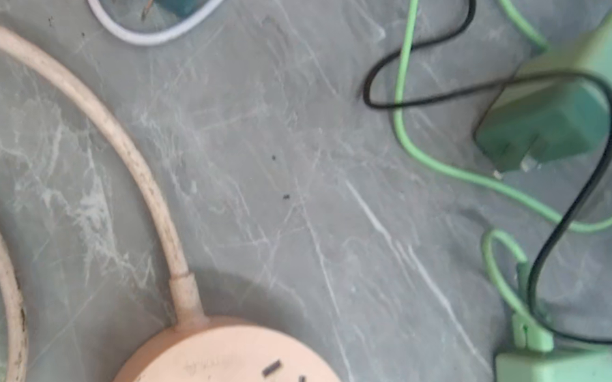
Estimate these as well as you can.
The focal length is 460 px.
### How far back from the lens is the point at (529, 47) (inches)?
10.9 inches.

### What's the distance from my viewpoint to the point at (497, 64) (inches)?
10.5 inches.

### camera distance: the point at (89, 64) less than the point at (300, 179)?
Yes.

### In this picture, how far from the camera is the point at (464, 78) (inches)?
10.1 inches.

